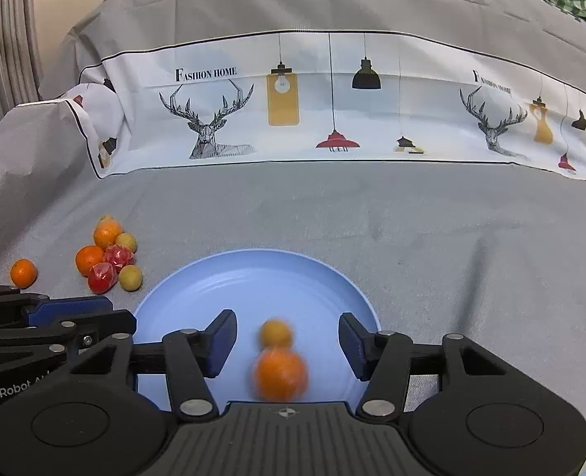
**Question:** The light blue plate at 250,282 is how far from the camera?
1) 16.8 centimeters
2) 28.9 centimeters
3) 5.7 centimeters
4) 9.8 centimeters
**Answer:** 2) 28.9 centimeters

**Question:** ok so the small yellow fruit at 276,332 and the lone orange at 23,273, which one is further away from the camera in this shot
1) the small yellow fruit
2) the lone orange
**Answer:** 2) the lone orange

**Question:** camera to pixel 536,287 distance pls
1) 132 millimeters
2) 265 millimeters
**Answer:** 2) 265 millimeters

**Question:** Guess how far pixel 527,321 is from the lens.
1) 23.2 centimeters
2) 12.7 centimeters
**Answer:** 1) 23.2 centimeters

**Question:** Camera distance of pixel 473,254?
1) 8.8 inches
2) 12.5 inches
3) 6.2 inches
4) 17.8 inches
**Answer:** 2) 12.5 inches

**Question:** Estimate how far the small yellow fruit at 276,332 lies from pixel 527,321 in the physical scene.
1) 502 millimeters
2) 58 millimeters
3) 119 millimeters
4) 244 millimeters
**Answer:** 4) 244 millimeters

